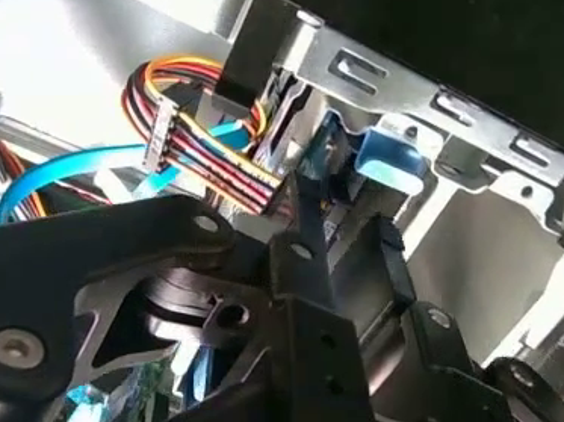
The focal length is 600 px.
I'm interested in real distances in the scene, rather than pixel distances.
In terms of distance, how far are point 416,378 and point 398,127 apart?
0.065 metres

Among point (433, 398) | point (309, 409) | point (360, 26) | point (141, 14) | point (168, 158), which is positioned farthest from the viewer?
point (141, 14)

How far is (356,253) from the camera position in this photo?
14.4 cm

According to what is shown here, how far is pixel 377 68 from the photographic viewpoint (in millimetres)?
128

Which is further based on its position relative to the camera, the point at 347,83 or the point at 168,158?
the point at 168,158

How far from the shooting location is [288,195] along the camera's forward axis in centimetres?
14.6

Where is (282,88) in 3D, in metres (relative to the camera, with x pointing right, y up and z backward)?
(0.000, 0.040, -0.204)

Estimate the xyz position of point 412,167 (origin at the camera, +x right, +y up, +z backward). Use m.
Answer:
(0.032, 0.011, -0.148)

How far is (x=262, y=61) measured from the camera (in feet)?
0.415

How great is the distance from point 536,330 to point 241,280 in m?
0.097

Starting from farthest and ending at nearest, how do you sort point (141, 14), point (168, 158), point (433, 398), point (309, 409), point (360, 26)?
point (141, 14), point (168, 158), point (360, 26), point (433, 398), point (309, 409)

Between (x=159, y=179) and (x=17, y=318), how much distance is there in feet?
0.569

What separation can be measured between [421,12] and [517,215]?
125mm

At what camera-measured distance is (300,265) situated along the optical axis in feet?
0.366

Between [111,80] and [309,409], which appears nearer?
[309,409]

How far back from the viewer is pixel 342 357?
87mm

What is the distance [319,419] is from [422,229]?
3.82 inches

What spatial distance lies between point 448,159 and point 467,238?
10.3cm

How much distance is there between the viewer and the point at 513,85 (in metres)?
0.125

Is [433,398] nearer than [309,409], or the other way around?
[309,409]

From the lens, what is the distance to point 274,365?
0.086 meters

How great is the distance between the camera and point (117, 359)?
9.6 centimetres

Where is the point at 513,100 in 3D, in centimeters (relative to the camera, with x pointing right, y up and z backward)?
(4.8, 2.3, -12.7)
